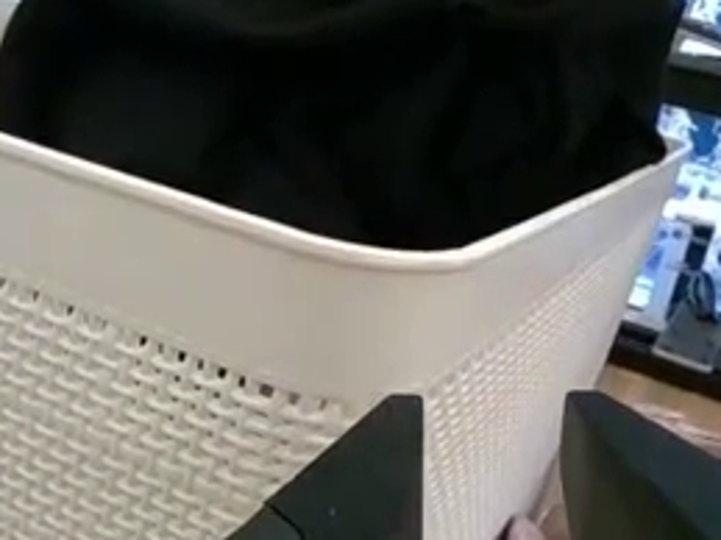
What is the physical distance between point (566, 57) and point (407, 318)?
18.1 centimetres

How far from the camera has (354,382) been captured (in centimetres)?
14.3

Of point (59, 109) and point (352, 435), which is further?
point (59, 109)

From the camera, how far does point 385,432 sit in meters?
0.09

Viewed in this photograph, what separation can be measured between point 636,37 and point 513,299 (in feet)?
0.57

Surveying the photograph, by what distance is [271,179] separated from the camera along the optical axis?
292mm

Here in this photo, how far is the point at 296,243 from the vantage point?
0.14 meters

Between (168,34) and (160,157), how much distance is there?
3.8 cm

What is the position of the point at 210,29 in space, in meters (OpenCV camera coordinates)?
(-0.045, -0.073, 0.276)

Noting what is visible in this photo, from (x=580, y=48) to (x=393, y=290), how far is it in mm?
189

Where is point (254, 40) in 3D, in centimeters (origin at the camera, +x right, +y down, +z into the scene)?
(-3.2, -7.0, 27.6)

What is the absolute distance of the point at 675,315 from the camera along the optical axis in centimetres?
84.0

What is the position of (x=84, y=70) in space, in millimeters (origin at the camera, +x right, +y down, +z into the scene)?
(-90, -65, 298)

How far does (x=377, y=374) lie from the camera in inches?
5.64

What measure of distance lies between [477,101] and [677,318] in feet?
1.98

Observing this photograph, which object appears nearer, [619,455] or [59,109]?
[619,455]

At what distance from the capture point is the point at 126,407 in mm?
160

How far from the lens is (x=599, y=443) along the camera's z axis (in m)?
0.09

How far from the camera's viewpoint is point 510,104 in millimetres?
295

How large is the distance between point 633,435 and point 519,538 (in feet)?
0.74
